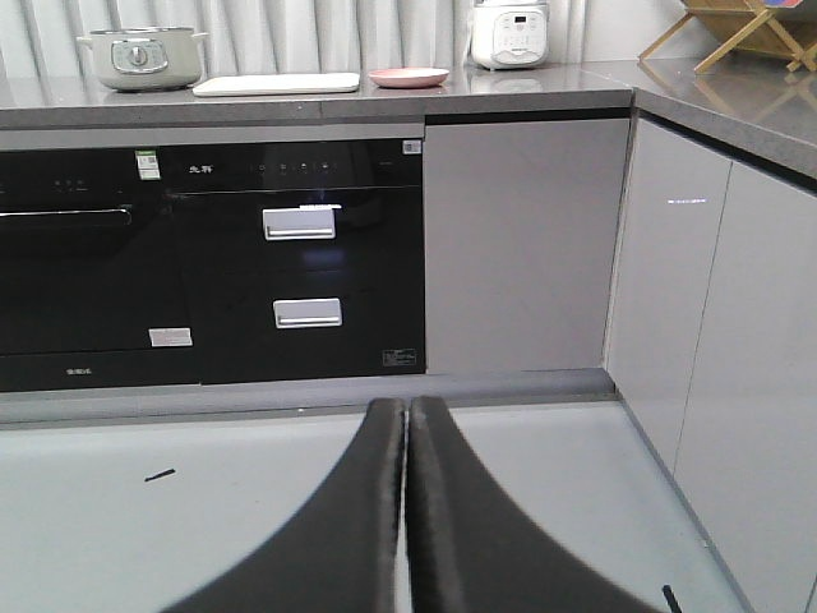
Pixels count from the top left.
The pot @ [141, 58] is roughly 13 centimetres across.
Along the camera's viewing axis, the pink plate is 155 centimetres out.
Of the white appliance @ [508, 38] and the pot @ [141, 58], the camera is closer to the pot.
